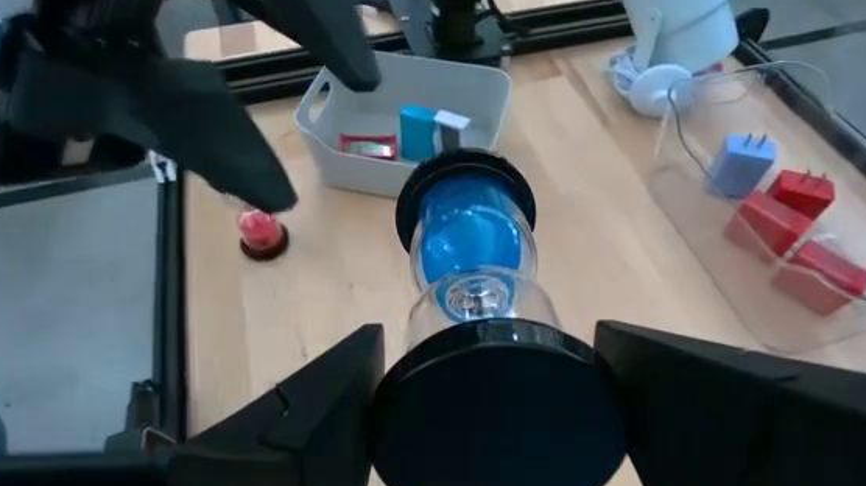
Panning which way, left or right, would be sensible if you want the blue block at (742, 162) centred in the shot? Format: JSON
Answer: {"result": "right"}
In standard image coordinates, is the x value of the red block at (826, 292) greater than half the image width? Format: JSON
Answer: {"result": "yes"}
